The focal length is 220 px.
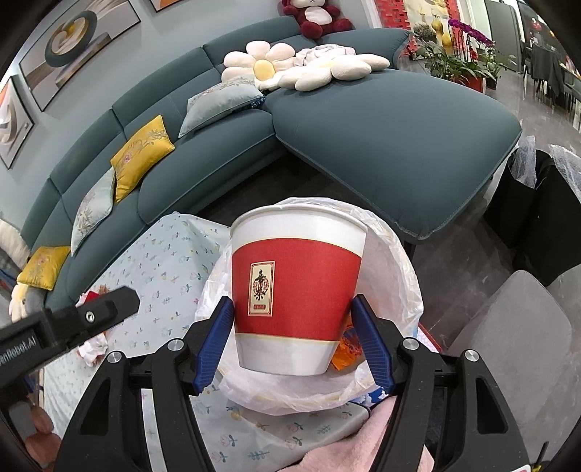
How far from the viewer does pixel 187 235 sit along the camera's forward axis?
0.421 meters

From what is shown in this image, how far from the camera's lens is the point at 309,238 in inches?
4.39

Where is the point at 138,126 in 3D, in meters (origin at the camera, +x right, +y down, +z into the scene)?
(-0.951, -0.728, 1.015)

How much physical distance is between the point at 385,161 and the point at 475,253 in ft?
1.699

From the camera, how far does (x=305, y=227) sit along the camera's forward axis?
113mm

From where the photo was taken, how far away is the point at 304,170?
1143mm

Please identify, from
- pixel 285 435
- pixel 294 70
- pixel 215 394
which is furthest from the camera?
pixel 294 70

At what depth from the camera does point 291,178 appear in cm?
114.1

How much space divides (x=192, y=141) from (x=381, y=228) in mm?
936

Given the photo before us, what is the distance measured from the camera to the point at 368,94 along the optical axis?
22.76 inches

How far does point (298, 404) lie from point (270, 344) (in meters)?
0.111

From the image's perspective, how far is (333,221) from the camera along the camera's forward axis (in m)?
0.118

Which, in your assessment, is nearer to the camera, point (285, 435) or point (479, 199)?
point (285, 435)

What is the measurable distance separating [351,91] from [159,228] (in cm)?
72.3

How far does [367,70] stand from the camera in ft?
2.041

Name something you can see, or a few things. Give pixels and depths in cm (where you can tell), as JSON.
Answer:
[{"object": "white-bagged trash bin", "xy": [396, 261], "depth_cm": 22.1}, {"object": "grey chair", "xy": [516, 327]}]

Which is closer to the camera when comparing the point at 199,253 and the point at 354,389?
the point at 354,389

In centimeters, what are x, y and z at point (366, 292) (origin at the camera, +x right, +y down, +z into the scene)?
(13.0, 8.4, 37.6)
